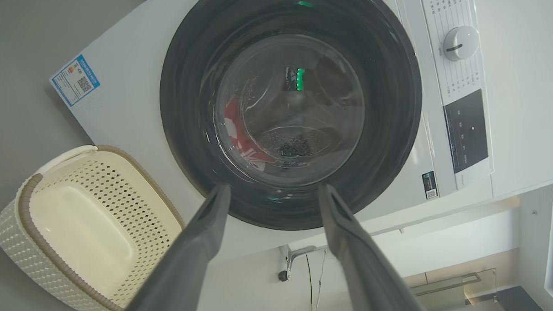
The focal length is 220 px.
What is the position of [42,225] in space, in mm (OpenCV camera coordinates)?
(-425, 126, 379)

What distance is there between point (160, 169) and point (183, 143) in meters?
0.110

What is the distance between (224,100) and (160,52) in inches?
5.41

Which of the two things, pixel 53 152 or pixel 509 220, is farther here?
pixel 509 220

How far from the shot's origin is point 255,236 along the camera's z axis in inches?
21.19

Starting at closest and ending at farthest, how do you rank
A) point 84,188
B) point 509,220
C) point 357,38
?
point 357,38 < point 84,188 < point 509,220

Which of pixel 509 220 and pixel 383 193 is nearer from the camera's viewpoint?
pixel 383 193

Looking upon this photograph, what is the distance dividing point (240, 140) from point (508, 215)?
3078 mm

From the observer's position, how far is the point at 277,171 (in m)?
0.506

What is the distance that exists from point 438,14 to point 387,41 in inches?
3.53

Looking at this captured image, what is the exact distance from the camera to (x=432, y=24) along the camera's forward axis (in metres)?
0.348

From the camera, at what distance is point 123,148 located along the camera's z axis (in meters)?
0.471

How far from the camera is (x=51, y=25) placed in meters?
0.577

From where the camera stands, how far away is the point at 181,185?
495 mm

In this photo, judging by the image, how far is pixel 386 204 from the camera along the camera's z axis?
465 millimetres

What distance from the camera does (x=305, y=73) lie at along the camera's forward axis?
443 mm

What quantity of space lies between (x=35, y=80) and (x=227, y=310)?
843mm

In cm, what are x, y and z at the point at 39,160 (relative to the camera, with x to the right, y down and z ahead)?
(-46.9, 0.9, 42.4)

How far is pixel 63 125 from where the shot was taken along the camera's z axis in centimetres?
46.7

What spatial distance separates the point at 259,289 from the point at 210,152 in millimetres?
828

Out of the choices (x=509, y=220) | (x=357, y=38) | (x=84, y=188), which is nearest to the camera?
(x=357, y=38)

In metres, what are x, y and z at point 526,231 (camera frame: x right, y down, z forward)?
(2.626, 0.790, 2.141)
